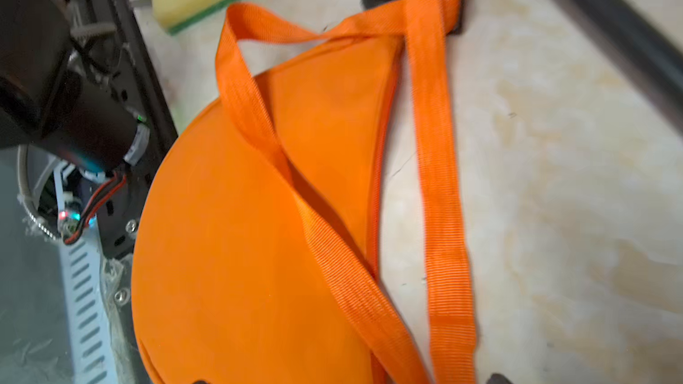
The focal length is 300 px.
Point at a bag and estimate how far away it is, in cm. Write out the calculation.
Location: (231, 244)
Edges: (136, 243), (465, 232)
Size in the image = √((465 - 136)² + (243 - 232)²) = 329 px
True size ≈ 22.0 cm
Depth = focal length × true size / size in the image = 300 × 22.0 / 329 = 20.1 cm
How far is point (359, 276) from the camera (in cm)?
17.8
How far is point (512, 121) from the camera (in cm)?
21.3
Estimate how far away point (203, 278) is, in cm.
19.5
